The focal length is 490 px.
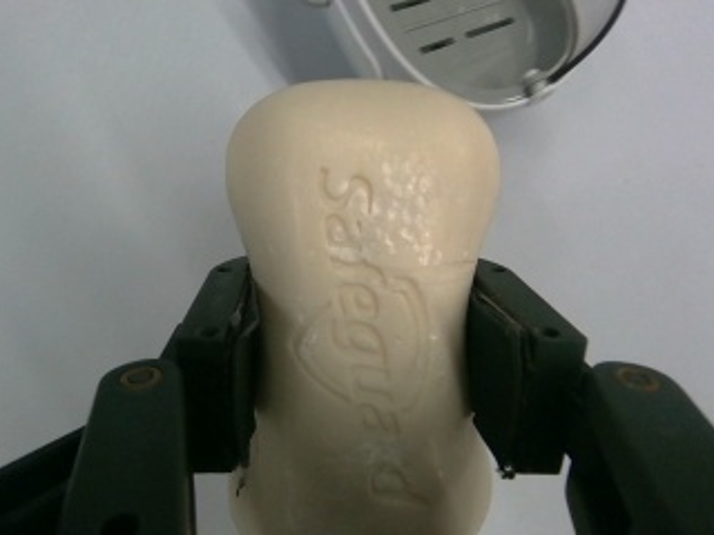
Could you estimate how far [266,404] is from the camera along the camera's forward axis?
8.5 cm

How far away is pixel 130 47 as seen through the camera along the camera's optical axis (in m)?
0.174

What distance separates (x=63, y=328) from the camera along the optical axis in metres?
0.162

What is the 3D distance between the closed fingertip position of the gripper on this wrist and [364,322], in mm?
33

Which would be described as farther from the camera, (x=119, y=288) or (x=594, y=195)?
(x=594, y=195)

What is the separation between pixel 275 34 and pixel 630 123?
154mm

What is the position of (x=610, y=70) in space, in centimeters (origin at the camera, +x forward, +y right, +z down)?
(21.7, 10.8, -8.5)

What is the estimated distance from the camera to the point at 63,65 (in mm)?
169

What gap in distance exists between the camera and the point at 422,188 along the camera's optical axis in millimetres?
81

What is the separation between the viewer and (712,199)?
0.726ft

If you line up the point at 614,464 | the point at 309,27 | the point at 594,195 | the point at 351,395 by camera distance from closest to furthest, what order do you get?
1. the point at 614,464
2. the point at 351,395
3. the point at 309,27
4. the point at 594,195

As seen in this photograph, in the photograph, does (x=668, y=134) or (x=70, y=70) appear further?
(x=668, y=134)

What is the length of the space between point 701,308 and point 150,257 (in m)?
0.224

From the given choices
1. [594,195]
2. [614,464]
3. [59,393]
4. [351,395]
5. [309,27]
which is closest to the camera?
[614,464]

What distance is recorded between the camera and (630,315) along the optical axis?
0.682ft

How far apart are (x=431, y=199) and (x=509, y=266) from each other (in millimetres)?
127

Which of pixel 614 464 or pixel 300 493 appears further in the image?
pixel 300 493

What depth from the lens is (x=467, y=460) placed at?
0.290 ft

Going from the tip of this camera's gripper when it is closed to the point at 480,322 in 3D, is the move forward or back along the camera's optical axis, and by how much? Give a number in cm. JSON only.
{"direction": "back", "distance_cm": 2.7}

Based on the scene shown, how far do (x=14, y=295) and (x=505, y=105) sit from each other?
17.9 centimetres

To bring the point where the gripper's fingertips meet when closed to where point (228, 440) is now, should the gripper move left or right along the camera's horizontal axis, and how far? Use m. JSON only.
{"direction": "left", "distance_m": 0.019}

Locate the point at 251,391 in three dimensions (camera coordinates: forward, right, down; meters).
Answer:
(0.082, -0.018, 0.021)

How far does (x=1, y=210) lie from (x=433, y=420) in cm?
16.6

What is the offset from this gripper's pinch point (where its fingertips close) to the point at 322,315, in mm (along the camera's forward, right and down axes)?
(-33, -5, 1)

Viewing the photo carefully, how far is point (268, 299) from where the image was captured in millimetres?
83

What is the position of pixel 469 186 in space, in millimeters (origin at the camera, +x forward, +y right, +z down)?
(86, 19, -14)

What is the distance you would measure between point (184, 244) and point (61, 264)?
0.043 meters
